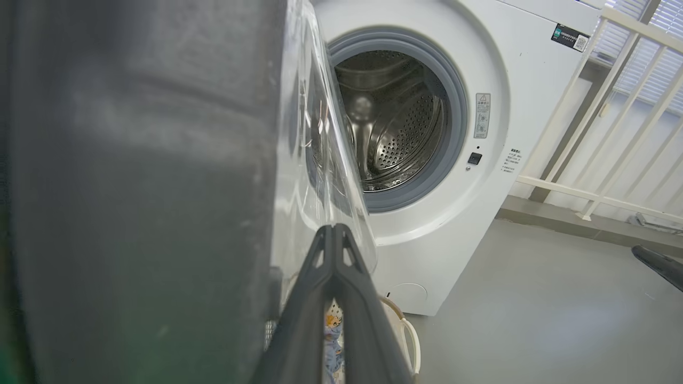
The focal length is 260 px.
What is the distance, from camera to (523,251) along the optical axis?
1.11m

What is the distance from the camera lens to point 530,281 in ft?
3.06

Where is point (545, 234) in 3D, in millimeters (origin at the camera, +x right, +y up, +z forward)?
(1017, -246, 1283)

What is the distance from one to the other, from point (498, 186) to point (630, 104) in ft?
3.89

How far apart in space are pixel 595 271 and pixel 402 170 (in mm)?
1179

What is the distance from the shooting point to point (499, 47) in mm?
392

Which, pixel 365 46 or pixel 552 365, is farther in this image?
pixel 552 365

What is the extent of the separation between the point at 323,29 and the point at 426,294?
0.60m

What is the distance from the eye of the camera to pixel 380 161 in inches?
20.59

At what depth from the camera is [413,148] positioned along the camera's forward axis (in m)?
0.51

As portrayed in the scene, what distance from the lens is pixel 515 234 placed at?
122.7 centimetres

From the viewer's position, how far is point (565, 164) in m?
1.27

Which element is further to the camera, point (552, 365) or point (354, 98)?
point (552, 365)

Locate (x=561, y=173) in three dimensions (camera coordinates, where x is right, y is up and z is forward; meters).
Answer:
(1.114, 0.060, 1.299)

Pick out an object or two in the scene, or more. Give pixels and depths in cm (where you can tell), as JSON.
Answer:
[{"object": "door", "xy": [134, 186]}, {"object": "white railing", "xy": [613, 106], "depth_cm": 110.9}]

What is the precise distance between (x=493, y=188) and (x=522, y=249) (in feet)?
2.73

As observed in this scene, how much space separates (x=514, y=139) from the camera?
1.507 feet

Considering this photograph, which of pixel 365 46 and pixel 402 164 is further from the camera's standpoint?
pixel 402 164
